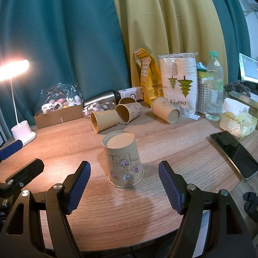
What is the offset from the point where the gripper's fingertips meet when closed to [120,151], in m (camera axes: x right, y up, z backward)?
(-0.009, 0.006, -0.047)

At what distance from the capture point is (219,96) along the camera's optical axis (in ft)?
1.032

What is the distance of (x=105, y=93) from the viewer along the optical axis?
55.5 centimetres

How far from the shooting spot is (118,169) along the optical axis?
0.616 ft

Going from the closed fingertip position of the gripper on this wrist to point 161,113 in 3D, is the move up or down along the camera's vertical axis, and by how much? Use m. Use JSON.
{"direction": "up", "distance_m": 0.087}

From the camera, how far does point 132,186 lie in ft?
0.672

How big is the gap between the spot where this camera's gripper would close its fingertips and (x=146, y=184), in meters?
0.103

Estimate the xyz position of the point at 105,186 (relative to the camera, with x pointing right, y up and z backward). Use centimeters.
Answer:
(-4.4, -10.8, -20.8)

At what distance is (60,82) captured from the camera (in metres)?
0.518

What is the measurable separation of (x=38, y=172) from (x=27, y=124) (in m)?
0.452

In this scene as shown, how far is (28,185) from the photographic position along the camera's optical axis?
0.199 m

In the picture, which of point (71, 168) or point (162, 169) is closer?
point (162, 169)

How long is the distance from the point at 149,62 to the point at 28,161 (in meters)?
0.569

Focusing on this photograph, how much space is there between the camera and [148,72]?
468mm

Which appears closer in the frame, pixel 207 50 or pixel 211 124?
pixel 211 124

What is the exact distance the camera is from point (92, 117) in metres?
0.404

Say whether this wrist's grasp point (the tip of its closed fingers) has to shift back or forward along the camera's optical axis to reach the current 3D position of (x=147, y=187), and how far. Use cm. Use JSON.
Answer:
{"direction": "forward", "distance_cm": 7.0}

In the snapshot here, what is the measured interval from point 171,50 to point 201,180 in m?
0.659

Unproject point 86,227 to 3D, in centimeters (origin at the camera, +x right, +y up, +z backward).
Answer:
(-6.4, -15.2, -13.3)

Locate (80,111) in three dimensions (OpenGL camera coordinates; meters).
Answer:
(-0.222, 0.078, -0.521)

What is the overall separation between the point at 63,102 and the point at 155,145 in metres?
0.464

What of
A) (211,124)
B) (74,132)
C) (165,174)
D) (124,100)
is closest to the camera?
(165,174)

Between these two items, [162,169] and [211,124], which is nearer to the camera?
[162,169]

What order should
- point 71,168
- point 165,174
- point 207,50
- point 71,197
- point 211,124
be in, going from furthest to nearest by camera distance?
point 207,50
point 211,124
point 71,168
point 165,174
point 71,197

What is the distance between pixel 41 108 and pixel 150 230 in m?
0.585

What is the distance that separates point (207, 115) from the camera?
0.378 meters

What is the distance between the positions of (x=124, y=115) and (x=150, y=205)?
318 millimetres
